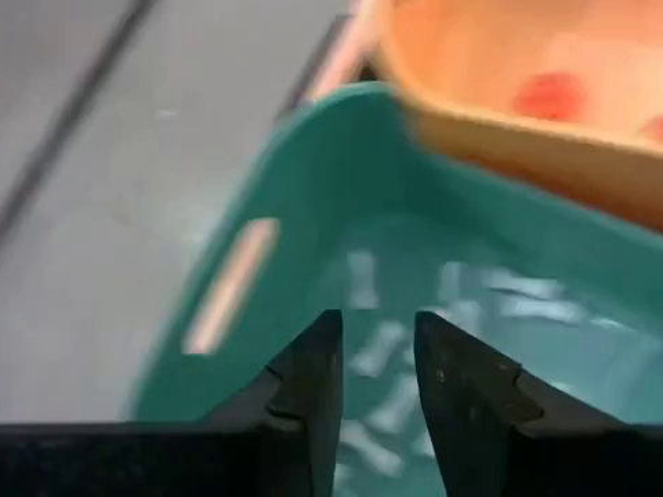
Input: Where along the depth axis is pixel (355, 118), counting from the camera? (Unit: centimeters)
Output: Somewhere near 13.8 cm.
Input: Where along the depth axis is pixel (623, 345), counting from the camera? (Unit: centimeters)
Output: Somewhere near 16.6 cm.
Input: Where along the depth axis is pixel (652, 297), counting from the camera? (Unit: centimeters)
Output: Somewhere near 15.7 cm.
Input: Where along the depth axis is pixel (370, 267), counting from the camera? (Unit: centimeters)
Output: Somewhere near 19.0 cm.
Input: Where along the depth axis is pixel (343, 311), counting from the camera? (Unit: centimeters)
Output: Somewhere near 18.7 cm.
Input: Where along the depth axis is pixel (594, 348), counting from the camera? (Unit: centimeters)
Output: Somewhere near 16.8 cm.
